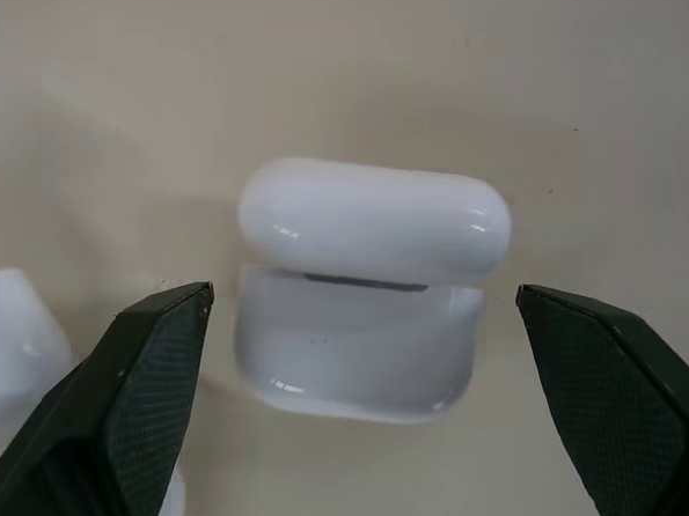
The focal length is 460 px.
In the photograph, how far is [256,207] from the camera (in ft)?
0.263

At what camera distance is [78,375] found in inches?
2.51

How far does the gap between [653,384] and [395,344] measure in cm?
4.1

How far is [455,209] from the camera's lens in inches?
3.03

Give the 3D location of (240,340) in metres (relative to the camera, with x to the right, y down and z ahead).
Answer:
(-0.021, 0.017, 0.091)

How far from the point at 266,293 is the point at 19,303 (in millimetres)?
58

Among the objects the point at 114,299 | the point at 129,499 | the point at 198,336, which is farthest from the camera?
the point at 114,299

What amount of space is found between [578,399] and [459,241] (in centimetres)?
3.5

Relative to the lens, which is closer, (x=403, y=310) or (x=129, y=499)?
(x=129, y=499)

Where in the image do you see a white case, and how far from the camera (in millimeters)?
(366,282), 84 millimeters

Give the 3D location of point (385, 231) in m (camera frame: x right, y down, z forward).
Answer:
(0.007, -0.004, 0.077)

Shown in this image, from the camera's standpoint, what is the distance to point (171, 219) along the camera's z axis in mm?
117

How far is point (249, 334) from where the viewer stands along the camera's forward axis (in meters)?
0.090

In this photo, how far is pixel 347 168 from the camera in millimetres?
81

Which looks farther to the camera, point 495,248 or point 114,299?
point 114,299

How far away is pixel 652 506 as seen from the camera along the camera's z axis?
6.2 cm

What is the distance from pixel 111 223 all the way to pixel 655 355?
12.1cm

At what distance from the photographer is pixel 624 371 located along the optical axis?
0.223 ft
